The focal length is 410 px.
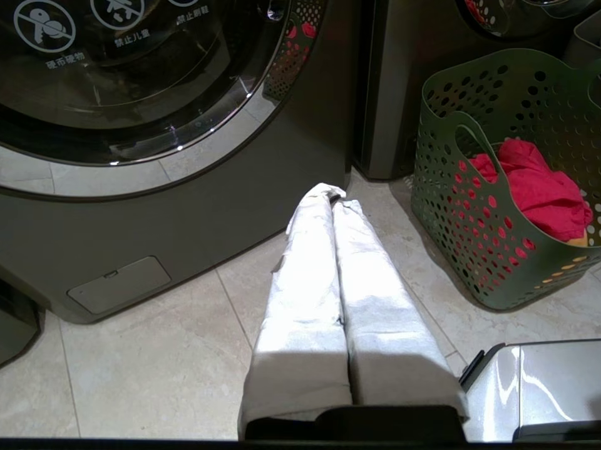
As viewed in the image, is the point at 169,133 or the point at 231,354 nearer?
the point at 169,133

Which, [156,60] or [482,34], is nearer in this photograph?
[156,60]

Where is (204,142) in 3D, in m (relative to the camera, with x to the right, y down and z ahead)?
(-0.142, -0.122, 0.599)

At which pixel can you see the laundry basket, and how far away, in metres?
[494, 250], 0.649 metres

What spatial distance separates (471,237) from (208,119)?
1.557 ft

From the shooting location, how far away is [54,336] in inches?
31.36

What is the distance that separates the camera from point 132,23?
0.442 m

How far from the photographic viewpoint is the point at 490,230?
0.636 meters

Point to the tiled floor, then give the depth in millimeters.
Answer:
[155, 362], 763 millimeters

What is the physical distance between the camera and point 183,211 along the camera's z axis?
68.7 cm

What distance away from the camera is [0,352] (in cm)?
72.3

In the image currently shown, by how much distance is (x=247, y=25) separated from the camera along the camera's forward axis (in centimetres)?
51.6

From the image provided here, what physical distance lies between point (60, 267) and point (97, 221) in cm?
11.1

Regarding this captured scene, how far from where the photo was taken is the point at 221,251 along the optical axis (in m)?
0.830

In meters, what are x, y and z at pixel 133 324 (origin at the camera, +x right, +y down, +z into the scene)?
(-0.336, 0.199, 0.808)

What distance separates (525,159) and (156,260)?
2.247 ft

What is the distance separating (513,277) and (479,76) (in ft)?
1.247

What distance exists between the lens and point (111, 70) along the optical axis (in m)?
0.470
